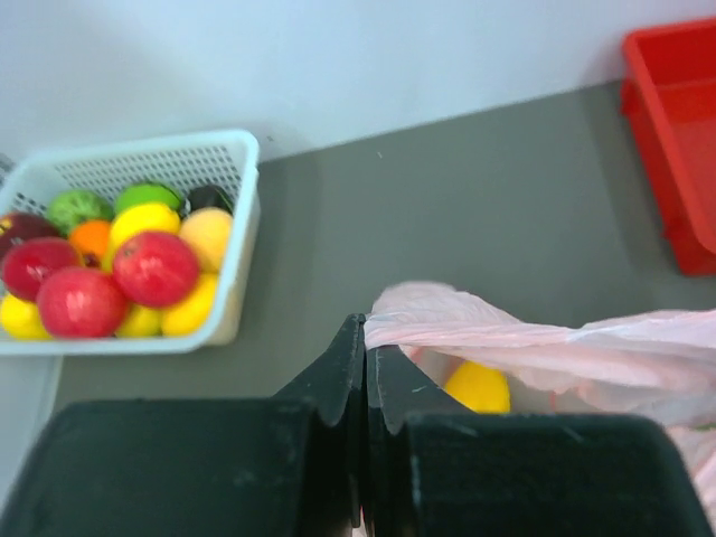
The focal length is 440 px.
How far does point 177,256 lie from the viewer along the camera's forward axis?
17.08 inches

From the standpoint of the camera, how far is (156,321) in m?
0.47

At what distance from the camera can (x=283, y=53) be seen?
0.49 m

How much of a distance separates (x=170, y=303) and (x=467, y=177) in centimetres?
36.8

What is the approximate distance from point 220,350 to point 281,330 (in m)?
0.07

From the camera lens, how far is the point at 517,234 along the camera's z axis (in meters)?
0.49

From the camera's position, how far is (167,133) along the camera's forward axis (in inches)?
22.38

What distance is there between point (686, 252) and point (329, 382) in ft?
1.48

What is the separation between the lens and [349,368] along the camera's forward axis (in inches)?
3.93

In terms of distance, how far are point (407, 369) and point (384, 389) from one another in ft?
0.04

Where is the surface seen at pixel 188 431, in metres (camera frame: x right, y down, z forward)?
(-0.013, 0.012, 0.033)

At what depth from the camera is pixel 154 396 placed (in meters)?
0.49

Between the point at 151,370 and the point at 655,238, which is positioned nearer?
the point at 655,238

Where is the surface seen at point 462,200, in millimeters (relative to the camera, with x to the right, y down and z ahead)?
(118, -82, 524)

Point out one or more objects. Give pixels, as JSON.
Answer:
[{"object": "yellow fruit", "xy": [478, 386]}, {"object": "film", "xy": [537, 342]}]

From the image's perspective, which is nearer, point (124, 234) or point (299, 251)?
point (124, 234)

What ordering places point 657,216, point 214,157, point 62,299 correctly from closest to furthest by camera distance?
point 62,299
point 657,216
point 214,157

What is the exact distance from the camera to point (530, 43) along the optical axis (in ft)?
1.65
